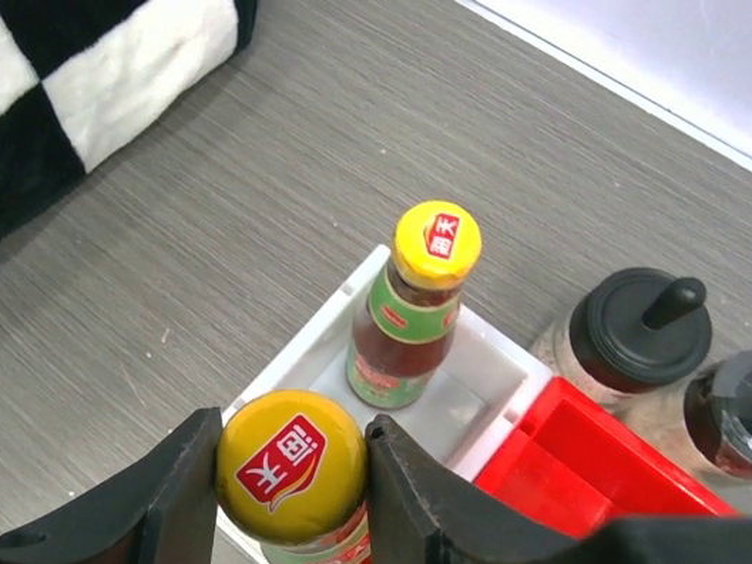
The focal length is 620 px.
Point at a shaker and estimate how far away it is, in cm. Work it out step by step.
Location: (747, 423)
Edge pixels: (739, 353), (739, 477)
Size in pixels = 477 − 353 = 124 px
Actual size ≈ 6.0 cm
Depth = focal length × actual size ÷ size in pixels = 620 × 6.0 ÷ 124 = 30.0 cm
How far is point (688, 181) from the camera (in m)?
0.45
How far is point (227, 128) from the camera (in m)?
0.47
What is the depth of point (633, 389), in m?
0.31
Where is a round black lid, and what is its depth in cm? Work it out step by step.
Location: (638, 321)
Edge pixels: (640, 268), (640, 392)
Size in pixels = 392 − 268 = 124 px
Actual size ≈ 6.3 cm
Depth = focal length × actual size ÷ size in pixels = 620 × 6.3 ÷ 124 = 31.5 cm
